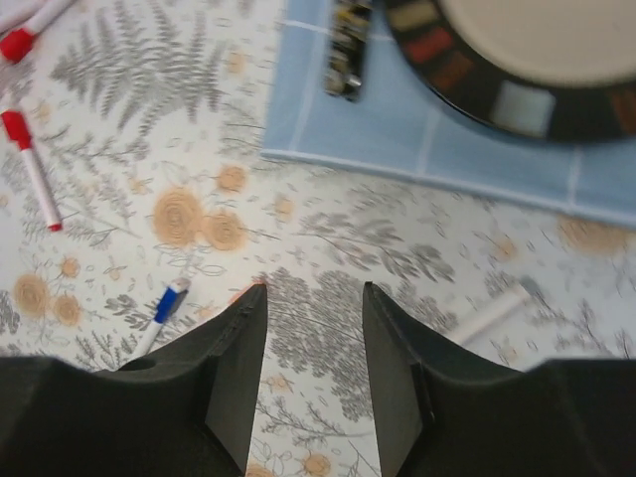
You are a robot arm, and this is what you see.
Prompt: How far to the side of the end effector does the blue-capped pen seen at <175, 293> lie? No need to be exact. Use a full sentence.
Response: The lateral shift required before the jaws line up with the blue-capped pen seen at <175, 293> is 0.11m left.

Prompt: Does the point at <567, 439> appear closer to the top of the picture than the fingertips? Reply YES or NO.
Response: NO.

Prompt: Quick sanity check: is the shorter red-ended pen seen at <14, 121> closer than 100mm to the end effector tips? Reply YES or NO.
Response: NO

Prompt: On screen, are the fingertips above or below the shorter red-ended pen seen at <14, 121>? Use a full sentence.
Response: In the photo, the fingertips are below the shorter red-ended pen seen at <14, 121>.

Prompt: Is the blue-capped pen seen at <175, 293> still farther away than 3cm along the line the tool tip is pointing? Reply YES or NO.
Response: YES

